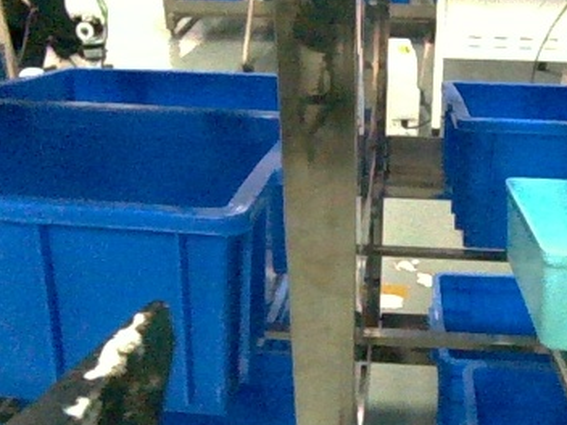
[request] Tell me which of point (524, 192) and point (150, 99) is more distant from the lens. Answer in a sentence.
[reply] Comparing point (150, 99) and point (524, 192), the more distant object is point (150, 99).
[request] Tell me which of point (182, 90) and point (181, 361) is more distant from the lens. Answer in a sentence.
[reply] Comparing point (181, 361) and point (182, 90), the more distant object is point (182, 90).
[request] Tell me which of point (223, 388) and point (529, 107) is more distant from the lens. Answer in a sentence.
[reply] Comparing point (529, 107) and point (223, 388), the more distant object is point (529, 107).
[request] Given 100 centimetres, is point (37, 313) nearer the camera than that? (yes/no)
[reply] yes
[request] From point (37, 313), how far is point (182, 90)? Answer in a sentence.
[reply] The straight-line distance between point (37, 313) and point (182, 90) is 70.1 centimetres.
